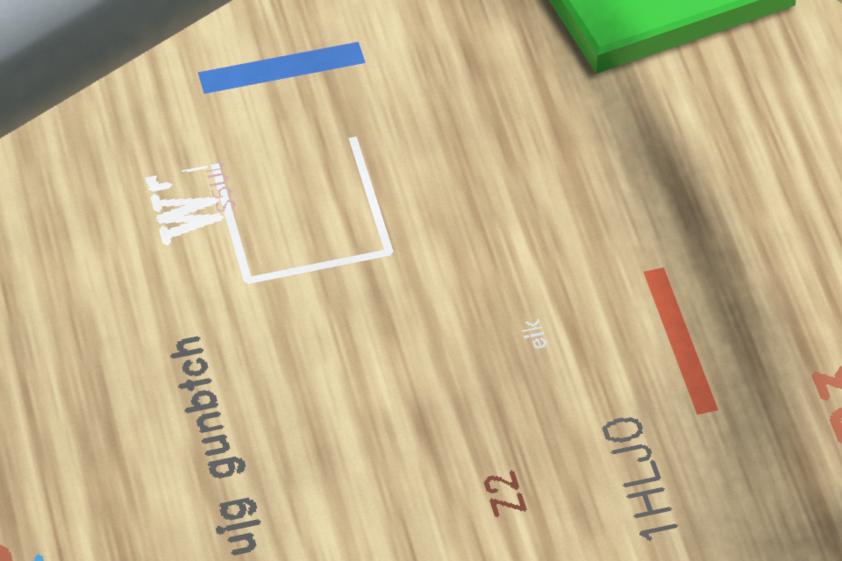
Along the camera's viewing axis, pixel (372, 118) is 1.39 meters out.
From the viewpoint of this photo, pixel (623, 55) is 1.41 meters away.
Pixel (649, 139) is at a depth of 1.39 meters.
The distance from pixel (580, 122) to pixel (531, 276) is 0.08 meters.
